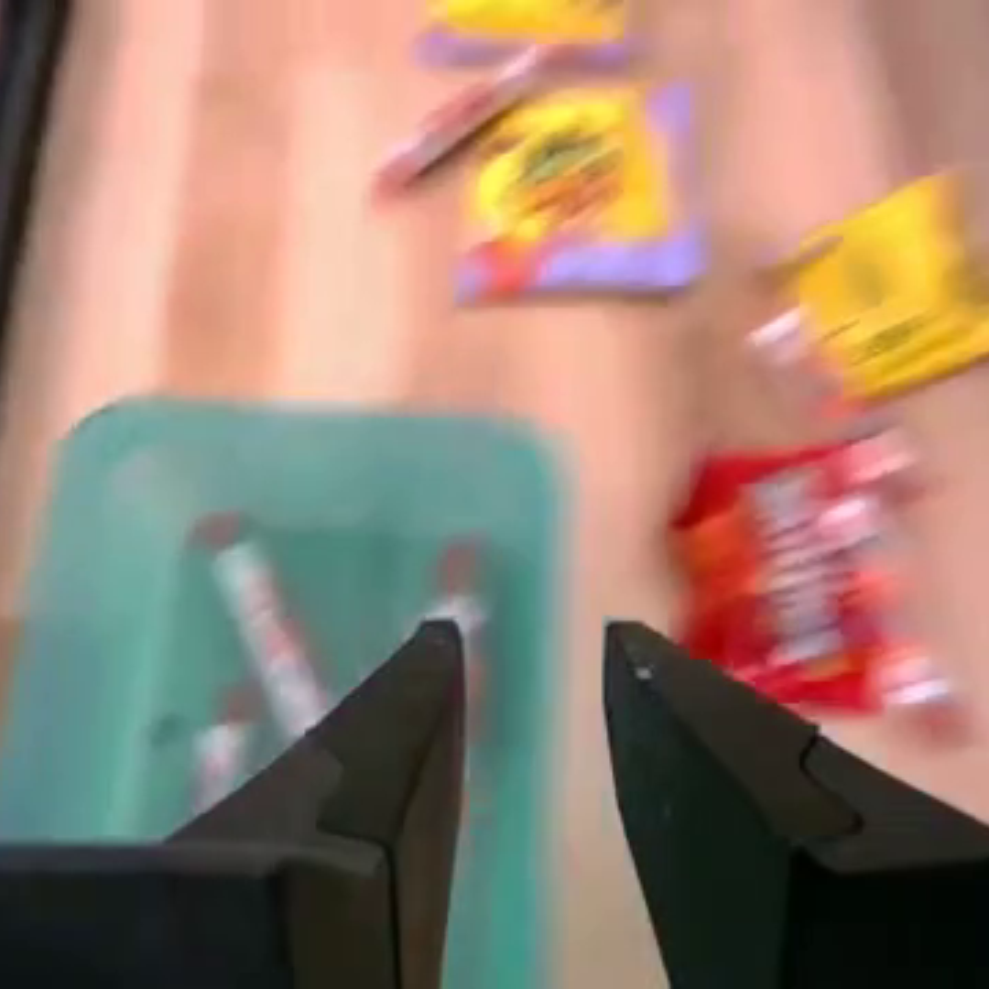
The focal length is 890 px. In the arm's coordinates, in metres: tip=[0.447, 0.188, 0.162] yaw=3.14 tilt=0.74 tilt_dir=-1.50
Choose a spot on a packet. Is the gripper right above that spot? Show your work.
Packet: pixel (586, 229)
Spot straight below the gripper: (531, 778)
Error right in the picture ≈ 0.026 m
Error up in the picture ≈ 0.181 m
Picture right, in the arm's axes = (cos(yaw), sin(yaw)) = (cos(3.14), sin(3.14)) = (-1.000, 0.002)
Picture up, in the arm's axes = (-sin(yaw), cos(yaw)) = (-0.002, -1.000)
Move = error right × picture right + error up × picture up = 0.026 × (-1.000, 0.002) + 0.181 × (-0.002, -1.000) = (-0.026, -0.181) m
New position = tip + move = (0.447, 0.188) + (-0.026, -0.181) = (0.421, 0.007) m
Length of the move = √((-0.026)² + (-0.181)²) = 0.183 m
Lined up (within 0.02 m)? 0.183 ≥ 0.02, so no
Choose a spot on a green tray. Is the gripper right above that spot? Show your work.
Green tray: pixel (358, 490)
Spot straight below the gripper: (531, 778)
Error right in the picture ≈ -0.047 m
Error up in the picture ≈ 0.077 m
Picture right, in the arm's axes = (cos(yaw), sin(yaw)) = (cos(3.14), sin(3.14)) = (-1.000, 0.002)
Picture up, in the arm's axes = (-sin(yaw), cos(yaw)) = (-0.002, -1.000)
Move = error right × picture right + error up × picture up = -0.047 × (-1.000, 0.002) + 0.077 × (-0.002, -1.000) = (0.047, -0.077) m
New position = tip + move = (0.447, 0.188) + (0.047, -0.077) = (0.494, 0.111) m
Length of the move = √(0.047² + (-0.077)²) = 0.090 m
Lined up (within 0.02 m)? 0.090 ≥ 0.02, so no
